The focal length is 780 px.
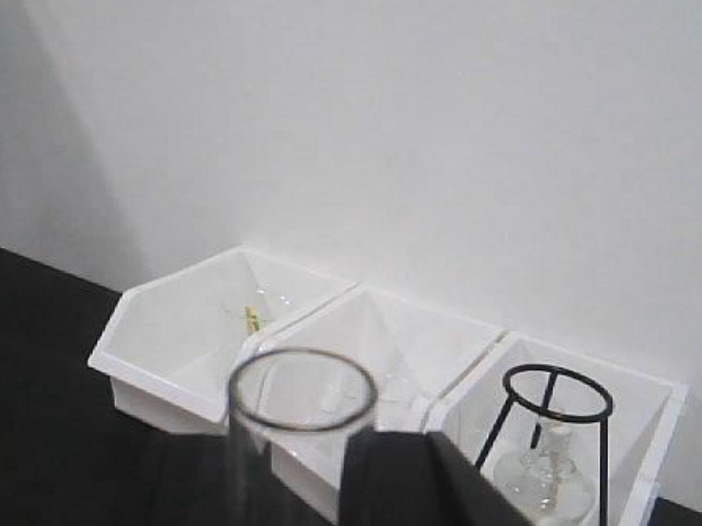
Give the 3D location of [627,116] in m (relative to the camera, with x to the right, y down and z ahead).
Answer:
(0.222, -0.118, 0.654)

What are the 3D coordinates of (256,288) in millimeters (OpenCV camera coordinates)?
(-105, 28, 863)

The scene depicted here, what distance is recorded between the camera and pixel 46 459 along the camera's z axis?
2.129 ft

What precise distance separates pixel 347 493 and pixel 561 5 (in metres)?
0.630

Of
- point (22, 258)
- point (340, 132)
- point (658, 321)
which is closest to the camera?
point (658, 321)

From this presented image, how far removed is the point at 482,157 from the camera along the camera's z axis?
717 millimetres

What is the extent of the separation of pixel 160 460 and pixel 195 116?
0.790 m

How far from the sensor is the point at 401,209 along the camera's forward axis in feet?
2.523

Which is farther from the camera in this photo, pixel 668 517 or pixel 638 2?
pixel 668 517

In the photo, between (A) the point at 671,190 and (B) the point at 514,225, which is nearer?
(A) the point at 671,190

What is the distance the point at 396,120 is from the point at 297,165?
12.3 cm

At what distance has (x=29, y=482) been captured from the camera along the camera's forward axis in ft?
2.029

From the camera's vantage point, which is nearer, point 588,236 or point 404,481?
point 404,481

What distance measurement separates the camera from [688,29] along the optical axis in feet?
2.030

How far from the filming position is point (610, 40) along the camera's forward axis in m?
0.645

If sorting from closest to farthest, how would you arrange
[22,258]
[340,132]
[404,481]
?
[404,481]
[340,132]
[22,258]

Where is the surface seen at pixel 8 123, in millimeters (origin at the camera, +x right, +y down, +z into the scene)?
(-453, -186, 1008)

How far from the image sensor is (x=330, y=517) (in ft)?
0.313

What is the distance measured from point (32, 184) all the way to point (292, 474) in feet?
3.351

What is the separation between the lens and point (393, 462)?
0.359 ft

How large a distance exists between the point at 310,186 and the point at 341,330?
0.521 feet

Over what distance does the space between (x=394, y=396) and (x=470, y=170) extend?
0.783ft

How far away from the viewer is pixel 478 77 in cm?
70.1
